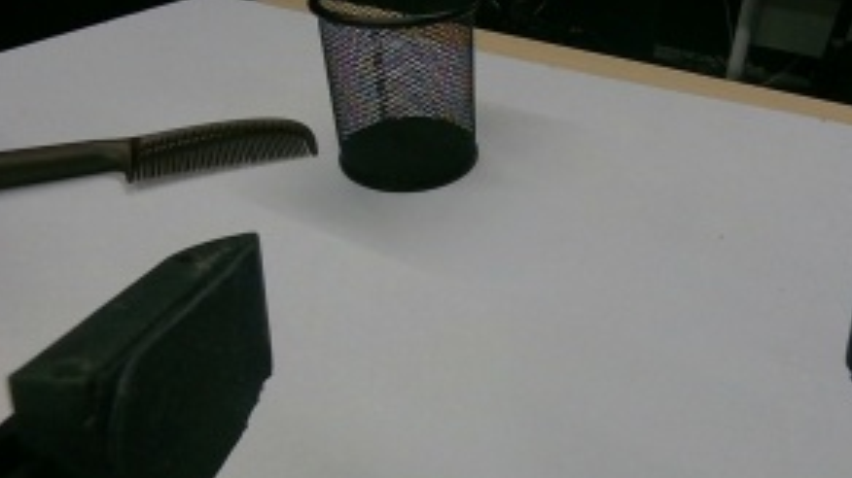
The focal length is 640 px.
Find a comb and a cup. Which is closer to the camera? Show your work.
Comb: at (246, 141), depth ≈ 39.1 cm
Cup: at (386, 153), depth ≈ 34.1 cm
Compare the depths: 34.1 < 39.1
Closer to the camera: cup
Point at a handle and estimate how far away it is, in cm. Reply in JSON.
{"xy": [10, 167], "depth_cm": 34.6}
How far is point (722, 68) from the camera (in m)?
2.04
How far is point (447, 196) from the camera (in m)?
0.35
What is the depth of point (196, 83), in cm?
47.1
